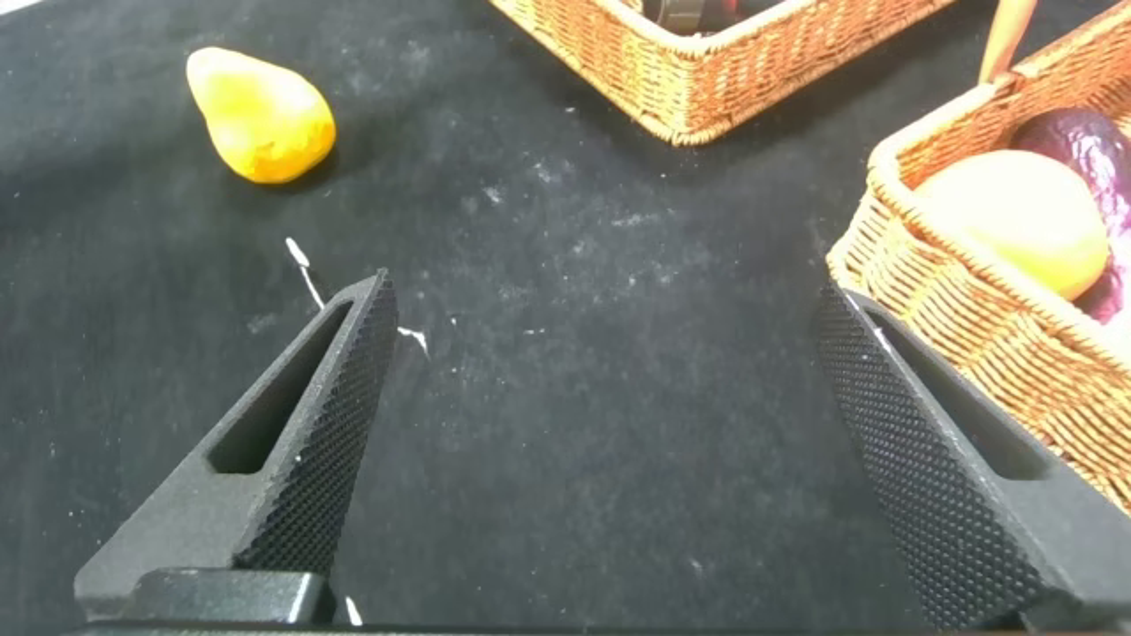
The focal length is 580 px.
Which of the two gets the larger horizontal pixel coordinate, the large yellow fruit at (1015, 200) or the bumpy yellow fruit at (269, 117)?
the large yellow fruit
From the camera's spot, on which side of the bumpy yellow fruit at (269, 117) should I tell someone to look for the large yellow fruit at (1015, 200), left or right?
right
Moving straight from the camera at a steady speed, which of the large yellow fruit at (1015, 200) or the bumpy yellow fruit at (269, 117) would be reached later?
the bumpy yellow fruit
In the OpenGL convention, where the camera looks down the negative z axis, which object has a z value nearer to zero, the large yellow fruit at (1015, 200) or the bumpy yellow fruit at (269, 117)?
the large yellow fruit
